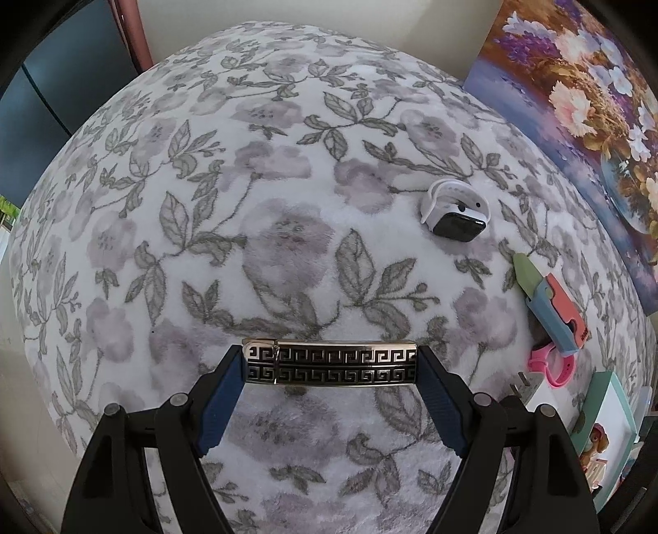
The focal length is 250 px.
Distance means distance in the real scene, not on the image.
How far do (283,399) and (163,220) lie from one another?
0.166 meters

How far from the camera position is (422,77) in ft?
0.820

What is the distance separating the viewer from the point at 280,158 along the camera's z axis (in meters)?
0.191

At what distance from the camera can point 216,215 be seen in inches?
6.87

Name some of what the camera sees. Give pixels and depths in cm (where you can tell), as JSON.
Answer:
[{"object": "tray", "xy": [605, 415]}, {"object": "charger", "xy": [530, 394], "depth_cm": 12.8}]

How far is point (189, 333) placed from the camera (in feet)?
0.495

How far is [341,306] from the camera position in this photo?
0.532 feet

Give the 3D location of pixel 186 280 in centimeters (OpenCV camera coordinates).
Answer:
(-10.0, -0.1, 16.0)

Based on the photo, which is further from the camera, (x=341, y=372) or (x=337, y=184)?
(x=337, y=184)

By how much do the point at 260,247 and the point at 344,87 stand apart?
8.68 inches

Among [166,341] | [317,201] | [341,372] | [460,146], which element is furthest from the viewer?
[460,146]

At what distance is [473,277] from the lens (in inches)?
6.83

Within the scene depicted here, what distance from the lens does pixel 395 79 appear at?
0.242 m

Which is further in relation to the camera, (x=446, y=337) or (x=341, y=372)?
(x=446, y=337)

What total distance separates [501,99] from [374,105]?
213mm

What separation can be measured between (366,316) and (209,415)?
0.376 feet

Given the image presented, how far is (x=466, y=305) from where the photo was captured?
167mm

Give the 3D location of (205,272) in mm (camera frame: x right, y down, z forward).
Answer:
(-86, -6, 163)
